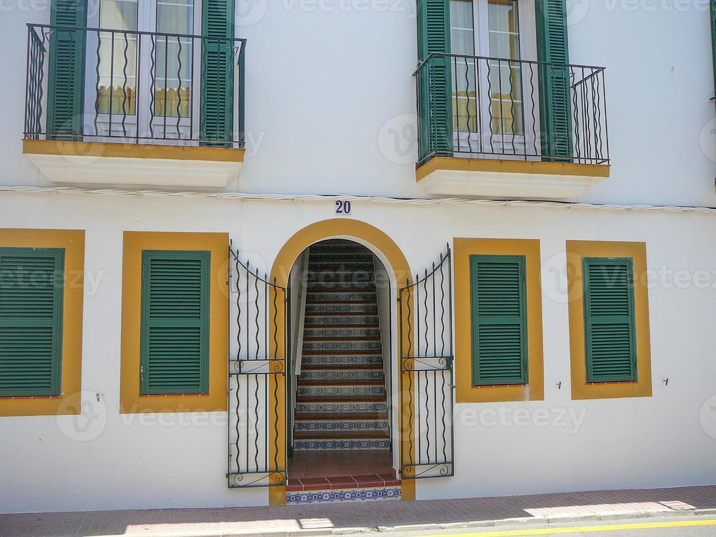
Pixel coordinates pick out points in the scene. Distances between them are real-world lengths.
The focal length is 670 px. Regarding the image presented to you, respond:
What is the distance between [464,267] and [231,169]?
3.15 m

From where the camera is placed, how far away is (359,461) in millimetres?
9055

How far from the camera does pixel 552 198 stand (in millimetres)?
8664

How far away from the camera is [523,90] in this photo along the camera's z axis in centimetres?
905

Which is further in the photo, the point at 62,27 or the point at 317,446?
the point at 317,446

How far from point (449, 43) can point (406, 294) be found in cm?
329

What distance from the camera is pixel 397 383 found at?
8.28 meters

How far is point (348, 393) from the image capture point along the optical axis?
10.6 meters

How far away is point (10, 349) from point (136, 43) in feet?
12.7

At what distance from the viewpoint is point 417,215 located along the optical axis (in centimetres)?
844

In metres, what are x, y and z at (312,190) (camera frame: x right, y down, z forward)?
(-0.56, -0.96, 8.20)

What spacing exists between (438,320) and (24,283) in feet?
16.0

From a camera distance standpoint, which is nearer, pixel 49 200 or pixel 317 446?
pixel 49 200

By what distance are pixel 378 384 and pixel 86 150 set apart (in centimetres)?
571

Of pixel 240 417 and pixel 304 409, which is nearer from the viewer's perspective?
pixel 240 417

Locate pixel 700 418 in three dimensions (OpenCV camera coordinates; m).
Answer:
(4.63, 2.03, 9.00)

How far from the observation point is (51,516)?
7219mm

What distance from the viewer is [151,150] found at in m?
7.36

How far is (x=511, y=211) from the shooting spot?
8.69 m

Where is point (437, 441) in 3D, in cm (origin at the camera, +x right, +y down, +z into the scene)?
(98, 212, 817)

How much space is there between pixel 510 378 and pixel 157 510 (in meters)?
4.52
